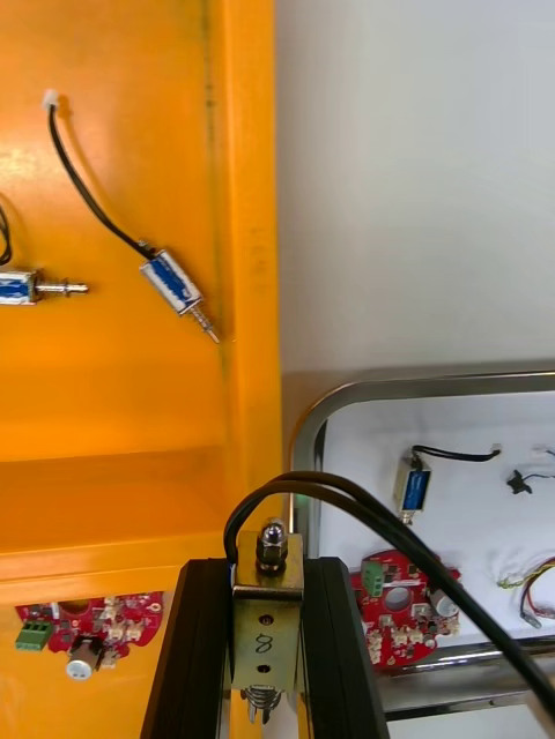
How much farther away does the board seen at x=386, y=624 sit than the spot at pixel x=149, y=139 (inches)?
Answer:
About 4.0 in further away.
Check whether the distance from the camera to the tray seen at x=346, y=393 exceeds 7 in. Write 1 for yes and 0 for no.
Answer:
1
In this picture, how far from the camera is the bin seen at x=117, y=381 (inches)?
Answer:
Close to 9.3 in.
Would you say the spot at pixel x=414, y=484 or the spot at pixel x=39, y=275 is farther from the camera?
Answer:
It would be the spot at pixel x=414, y=484.
